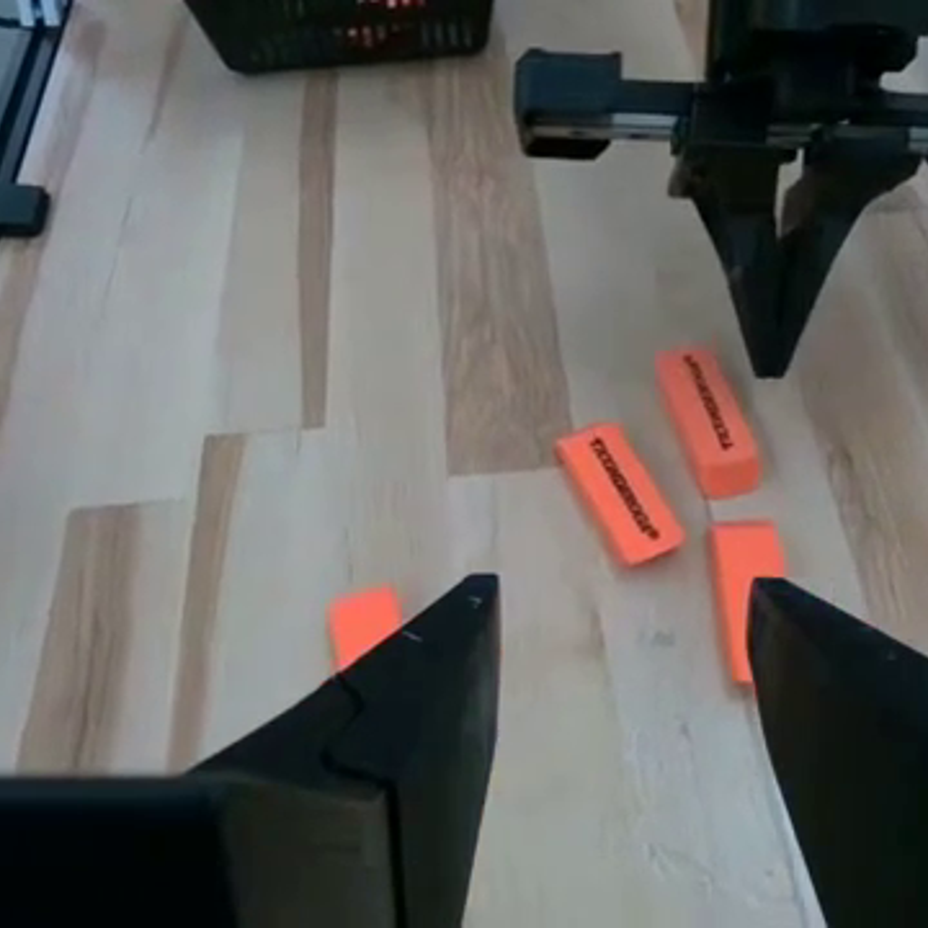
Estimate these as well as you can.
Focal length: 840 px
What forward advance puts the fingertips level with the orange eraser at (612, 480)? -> 168 millimeters.
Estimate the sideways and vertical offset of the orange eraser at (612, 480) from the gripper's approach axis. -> Right: 10 millimeters and down: 47 millimeters.
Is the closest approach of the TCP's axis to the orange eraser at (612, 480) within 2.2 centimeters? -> No.
